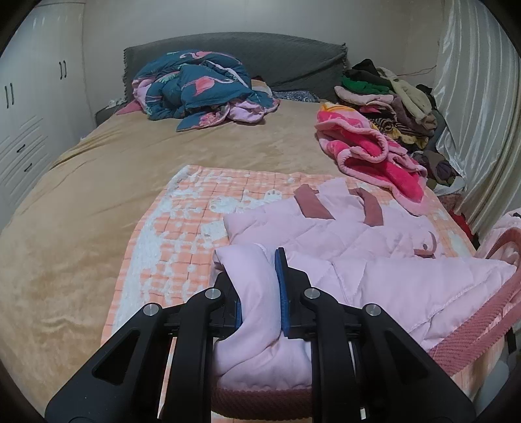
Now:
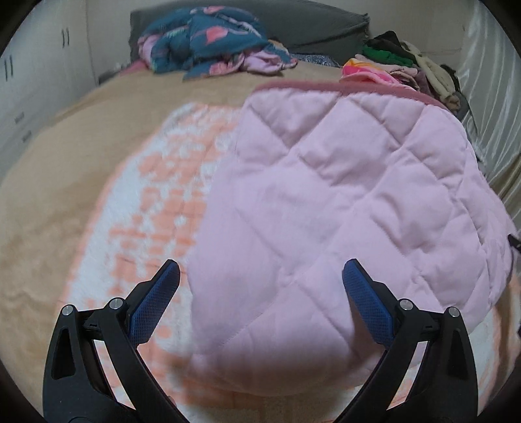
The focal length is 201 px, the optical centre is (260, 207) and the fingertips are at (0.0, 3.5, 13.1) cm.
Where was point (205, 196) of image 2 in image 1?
[207, 250]
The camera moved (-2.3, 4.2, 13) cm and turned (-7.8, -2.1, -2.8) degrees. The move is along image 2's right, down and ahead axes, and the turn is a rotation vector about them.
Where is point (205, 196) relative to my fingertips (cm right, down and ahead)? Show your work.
Match in image 1: (207, 250)
Lens distortion: too large to triangulate
Depth by eye: about 25.8 cm
Right of the camera: about -7.3 cm
Down from the camera: about -1.5 cm
Offset = (right, down, depth) - fingertips = (-7.3, -1.5, 25.8) - (0.0, 3.5, 13.1) = (-7.3, -5.0, 12.7) cm
Between the fingers? no
